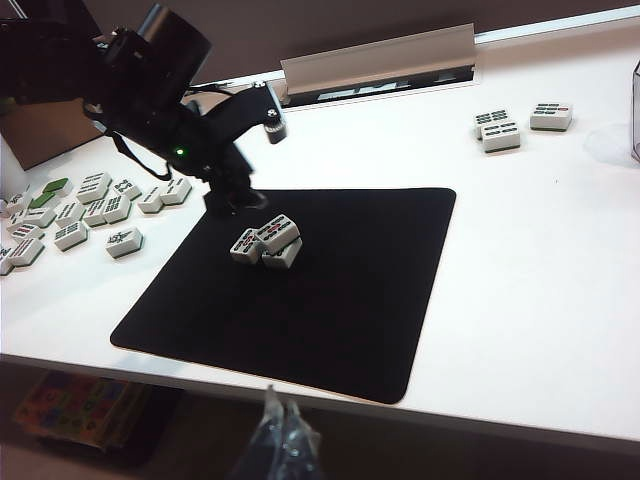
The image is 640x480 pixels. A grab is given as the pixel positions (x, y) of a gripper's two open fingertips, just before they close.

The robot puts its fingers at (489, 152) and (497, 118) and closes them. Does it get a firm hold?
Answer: Yes

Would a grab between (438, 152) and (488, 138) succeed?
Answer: No

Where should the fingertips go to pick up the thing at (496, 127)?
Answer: [[470, 141], [521, 128]]

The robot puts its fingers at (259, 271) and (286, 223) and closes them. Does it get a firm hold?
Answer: Yes

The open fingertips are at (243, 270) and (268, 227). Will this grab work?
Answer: Yes

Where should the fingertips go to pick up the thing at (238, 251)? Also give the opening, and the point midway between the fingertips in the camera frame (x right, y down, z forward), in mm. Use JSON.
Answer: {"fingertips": [[276, 273], [297, 222]], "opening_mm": 86, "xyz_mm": [-46, 10, 550]}

